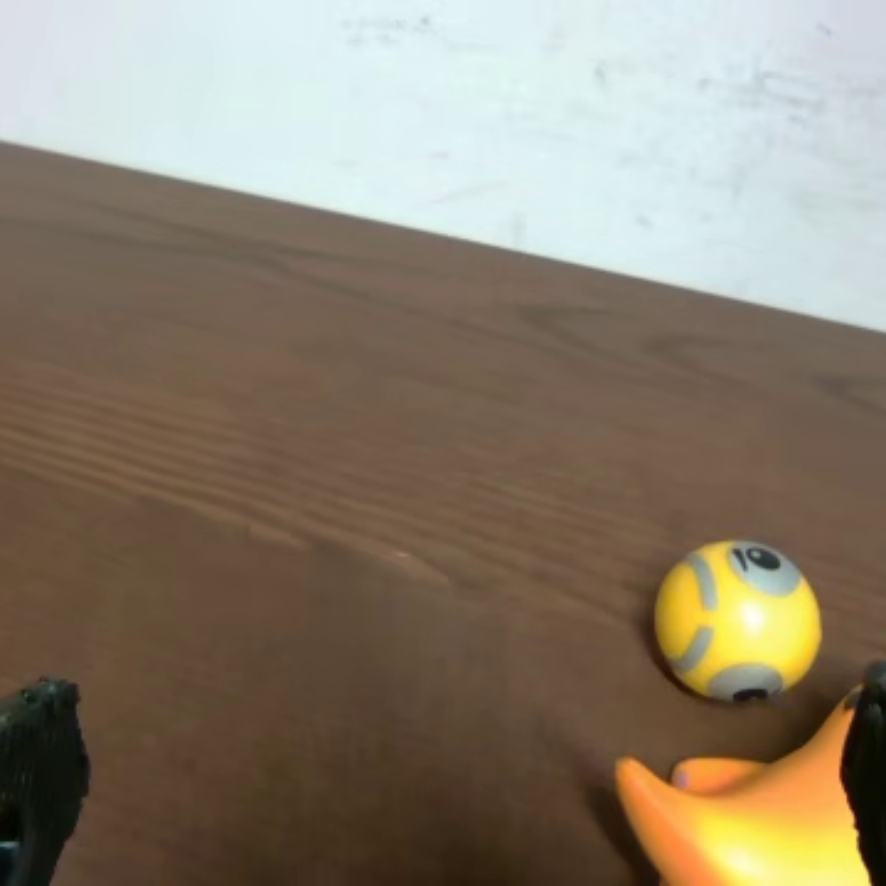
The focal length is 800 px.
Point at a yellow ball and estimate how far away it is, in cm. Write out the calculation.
Position in the image: (734, 601)
Endpoints: (655, 621), (818, 621)
Size in pixels = 818 - 655 = 163 px
Real size: about 5.6 cm
Depth = focal length * real size / size in pixels = 800 * 5.6 / 163 = 27.5 cm
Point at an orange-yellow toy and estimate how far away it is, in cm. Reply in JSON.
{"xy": [751, 823], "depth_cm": 20.3}
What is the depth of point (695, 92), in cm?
53.6
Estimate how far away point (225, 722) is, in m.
0.27
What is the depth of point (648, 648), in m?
0.32
